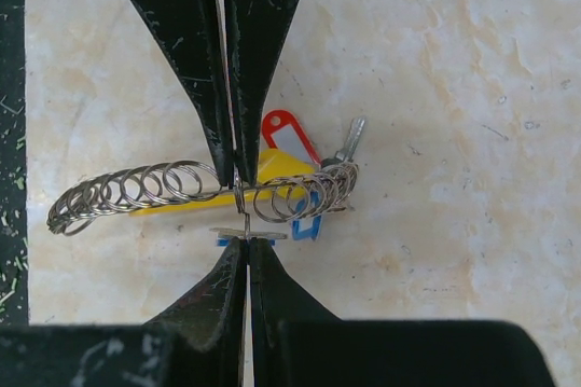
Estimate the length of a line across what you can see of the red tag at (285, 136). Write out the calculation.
Actual size ≈ 3.3 cm
Edge pixels: (270, 112), (299, 159)
Apparent size = √((299 - 270)² + (159 - 112)²) = 55 px
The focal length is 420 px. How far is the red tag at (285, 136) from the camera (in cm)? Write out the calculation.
Distance = focal length · actual size / apparent size = 420 · 3.3 / 55 = 25.2 cm
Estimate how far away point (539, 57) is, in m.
0.27
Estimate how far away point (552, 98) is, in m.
0.27
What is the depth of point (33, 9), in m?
0.24
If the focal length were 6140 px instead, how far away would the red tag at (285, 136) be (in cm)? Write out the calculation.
Distance = focal length · actual size / apparent size = 6140 · 3.3 / 55 = 368.4 cm
